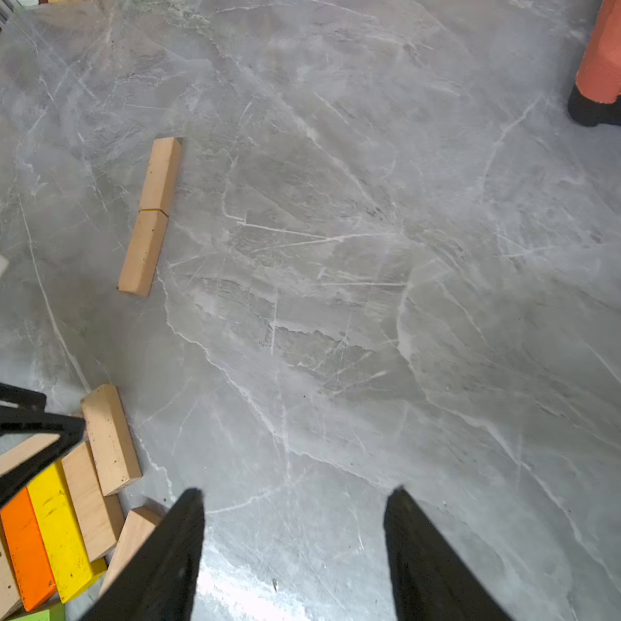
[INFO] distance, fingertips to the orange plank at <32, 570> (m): 0.28
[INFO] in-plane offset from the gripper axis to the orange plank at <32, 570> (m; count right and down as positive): [-0.19, 0.19]
